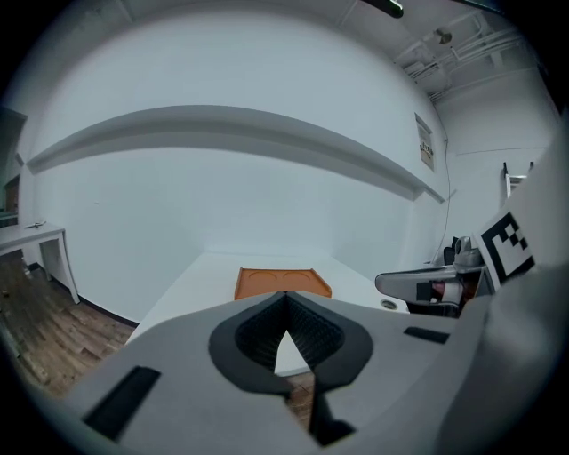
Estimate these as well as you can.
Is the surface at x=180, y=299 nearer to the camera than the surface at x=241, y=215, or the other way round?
the surface at x=180, y=299
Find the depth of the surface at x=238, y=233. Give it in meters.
0.713 m
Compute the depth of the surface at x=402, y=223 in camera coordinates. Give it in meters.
1.048 m
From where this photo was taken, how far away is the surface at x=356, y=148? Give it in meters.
0.719 m
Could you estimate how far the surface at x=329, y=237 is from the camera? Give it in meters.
0.855 m
